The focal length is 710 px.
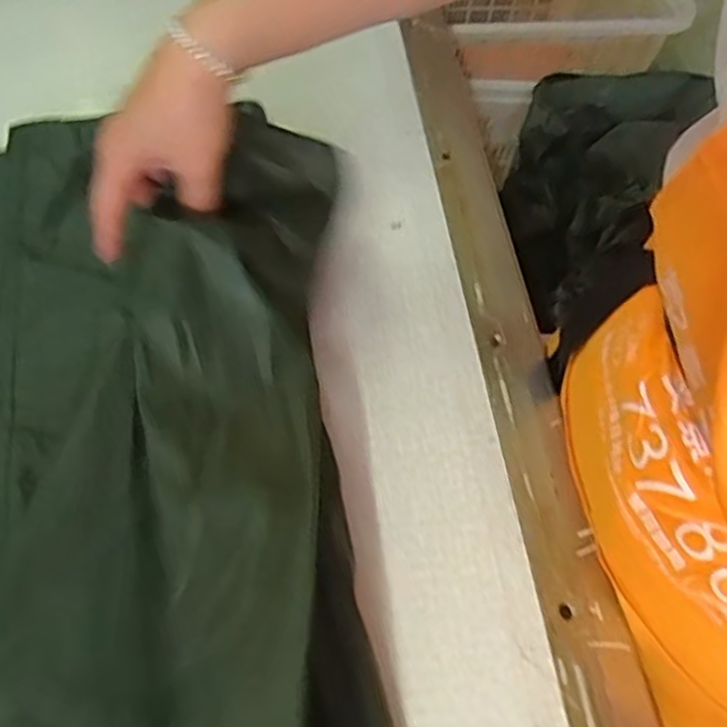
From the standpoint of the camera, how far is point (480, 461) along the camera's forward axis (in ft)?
1.564

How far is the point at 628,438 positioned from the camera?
0.386m

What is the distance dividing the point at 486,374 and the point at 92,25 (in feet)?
1.708

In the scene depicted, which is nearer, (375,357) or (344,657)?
(344,657)

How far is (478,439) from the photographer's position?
48.4 cm

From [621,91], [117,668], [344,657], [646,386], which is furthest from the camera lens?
[621,91]

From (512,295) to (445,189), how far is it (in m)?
0.114

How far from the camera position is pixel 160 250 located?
1.265 ft

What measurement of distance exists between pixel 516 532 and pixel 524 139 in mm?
984

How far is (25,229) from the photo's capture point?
1.682ft

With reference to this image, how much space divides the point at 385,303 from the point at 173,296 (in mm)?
186

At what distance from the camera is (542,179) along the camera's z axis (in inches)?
50.47

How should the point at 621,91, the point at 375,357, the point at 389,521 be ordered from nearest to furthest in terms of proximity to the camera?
the point at 389,521 → the point at 375,357 → the point at 621,91

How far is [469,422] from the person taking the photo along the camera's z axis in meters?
0.489

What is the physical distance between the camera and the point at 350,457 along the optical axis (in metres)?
0.471

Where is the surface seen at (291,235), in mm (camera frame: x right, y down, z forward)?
(-46, -82, 442)

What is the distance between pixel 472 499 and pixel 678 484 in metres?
0.138

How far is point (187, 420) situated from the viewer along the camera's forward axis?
0.358 m

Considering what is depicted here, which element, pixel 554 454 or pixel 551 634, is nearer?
pixel 551 634

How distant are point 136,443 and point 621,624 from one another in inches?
11.58

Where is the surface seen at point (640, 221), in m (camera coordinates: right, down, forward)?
(0.462, -0.242, 1.184)

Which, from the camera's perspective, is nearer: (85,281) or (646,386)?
(646,386)

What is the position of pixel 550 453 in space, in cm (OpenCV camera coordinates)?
(12.2, 5.6, 48.5)
